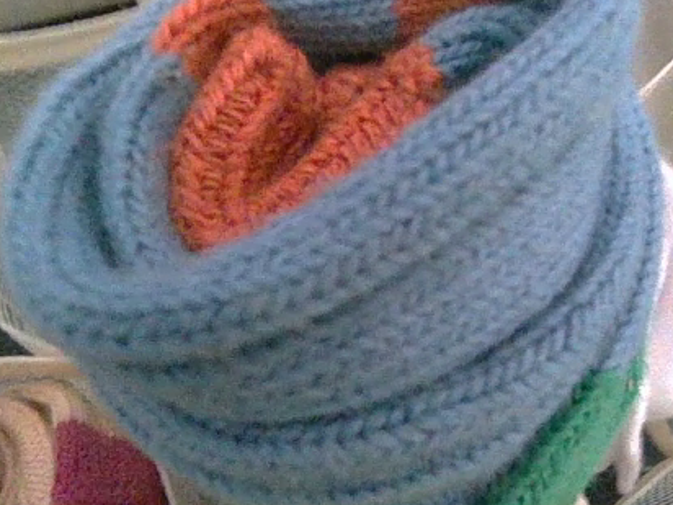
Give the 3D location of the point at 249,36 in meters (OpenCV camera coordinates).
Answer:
(-0.008, -0.021, 0.064)

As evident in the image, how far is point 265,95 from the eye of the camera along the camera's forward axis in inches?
2.48

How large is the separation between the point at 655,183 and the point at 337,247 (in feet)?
0.110

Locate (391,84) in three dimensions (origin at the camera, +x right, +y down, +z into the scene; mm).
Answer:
(5, -16, 61)

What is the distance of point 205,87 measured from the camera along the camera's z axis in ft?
0.208

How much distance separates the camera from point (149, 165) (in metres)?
0.060

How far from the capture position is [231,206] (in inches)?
2.40

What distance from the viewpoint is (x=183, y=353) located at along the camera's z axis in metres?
0.048

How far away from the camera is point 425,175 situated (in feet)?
0.150

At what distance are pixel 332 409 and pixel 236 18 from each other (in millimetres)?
39

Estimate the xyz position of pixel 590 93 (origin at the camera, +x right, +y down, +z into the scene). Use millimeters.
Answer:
(19, -12, 48)

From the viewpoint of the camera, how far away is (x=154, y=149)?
0.200 ft

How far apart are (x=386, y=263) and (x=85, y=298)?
0.072 feet

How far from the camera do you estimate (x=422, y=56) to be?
0.060 m

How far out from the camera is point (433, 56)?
6.0 cm

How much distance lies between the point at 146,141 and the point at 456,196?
0.030 metres

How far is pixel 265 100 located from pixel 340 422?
31 millimetres

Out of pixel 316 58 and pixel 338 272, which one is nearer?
pixel 338 272
